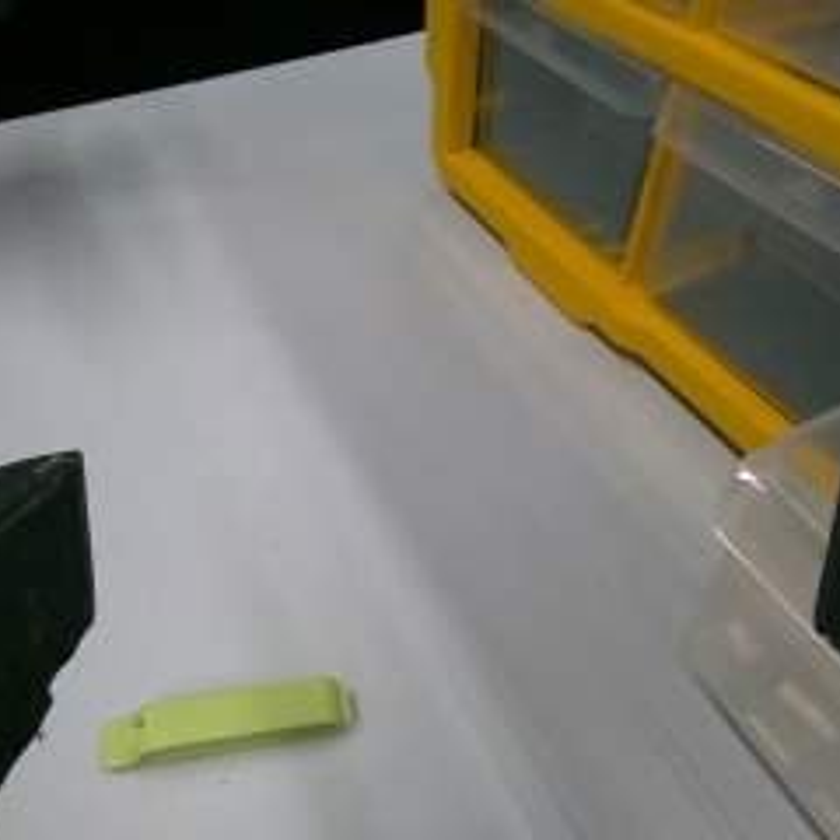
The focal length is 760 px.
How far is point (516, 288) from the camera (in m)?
0.337
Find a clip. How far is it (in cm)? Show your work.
Pixel: (229, 722)
Edge pixels: (99, 741), (352, 699)
Apparent size = √((352 − 99)² + (741 − 699)²) = 256 px
Real size ≈ 7.0 cm
Distance from the camera = focal length × real size ÷ apparent size = 760 × 7.0 ÷ 256 = 20.8 cm
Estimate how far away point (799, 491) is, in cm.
13.3
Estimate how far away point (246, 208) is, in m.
0.387
